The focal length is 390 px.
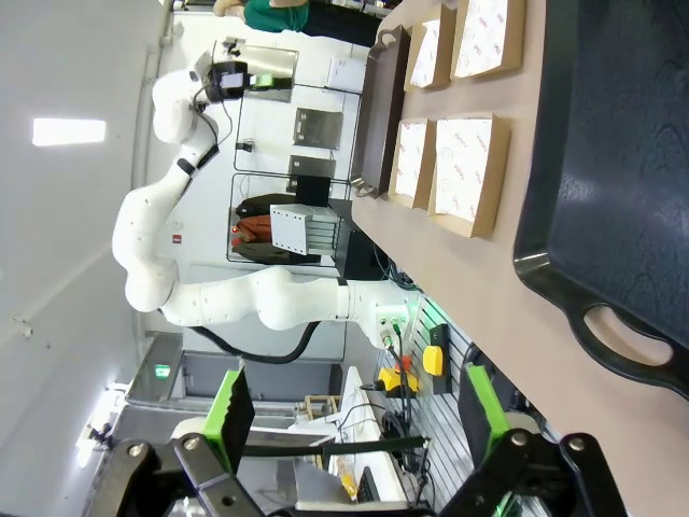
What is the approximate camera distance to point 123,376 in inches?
140.20

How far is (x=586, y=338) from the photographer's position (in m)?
0.239

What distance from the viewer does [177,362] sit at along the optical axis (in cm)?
423.6

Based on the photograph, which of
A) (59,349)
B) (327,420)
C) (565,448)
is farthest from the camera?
(59,349)

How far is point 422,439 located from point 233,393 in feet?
2.204

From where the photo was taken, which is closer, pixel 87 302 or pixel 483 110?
pixel 483 110

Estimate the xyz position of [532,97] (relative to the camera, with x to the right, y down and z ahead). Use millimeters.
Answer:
(198, -180, 355)

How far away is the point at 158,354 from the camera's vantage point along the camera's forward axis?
13.726 ft

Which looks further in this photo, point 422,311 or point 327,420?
point 327,420

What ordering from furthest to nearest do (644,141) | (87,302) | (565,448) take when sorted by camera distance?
(87,302) → (644,141) → (565,448)

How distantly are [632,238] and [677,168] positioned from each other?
6.4 centimetres

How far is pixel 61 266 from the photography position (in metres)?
2.314

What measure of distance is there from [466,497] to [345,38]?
3029mm

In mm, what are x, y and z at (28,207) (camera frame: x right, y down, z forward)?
(-1960, -367, 1821)

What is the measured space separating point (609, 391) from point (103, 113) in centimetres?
358.1

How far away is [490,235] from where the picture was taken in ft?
1.420

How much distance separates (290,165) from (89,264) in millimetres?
2328

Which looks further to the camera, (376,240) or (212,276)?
(212,276)

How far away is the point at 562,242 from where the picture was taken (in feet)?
1.012

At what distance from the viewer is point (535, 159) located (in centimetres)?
31.7

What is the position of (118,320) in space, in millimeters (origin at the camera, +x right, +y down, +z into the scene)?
(-2294, 541, 3462)

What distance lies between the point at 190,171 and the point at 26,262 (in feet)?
6.356

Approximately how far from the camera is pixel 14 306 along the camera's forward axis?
1715 millimetres
